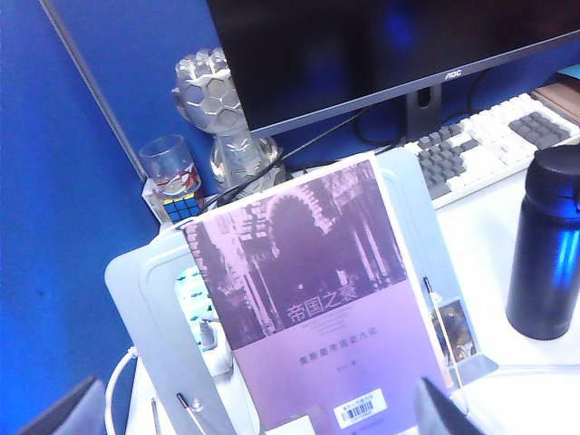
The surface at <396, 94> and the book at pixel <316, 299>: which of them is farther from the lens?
The surface at <396, 94>.

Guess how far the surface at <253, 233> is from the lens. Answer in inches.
11.7 in.

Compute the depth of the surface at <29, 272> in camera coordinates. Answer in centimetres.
40.7 cm.

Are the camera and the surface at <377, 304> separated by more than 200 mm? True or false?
True.

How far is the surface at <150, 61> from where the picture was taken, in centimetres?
66.3 cm.

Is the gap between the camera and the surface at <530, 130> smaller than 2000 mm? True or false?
True.

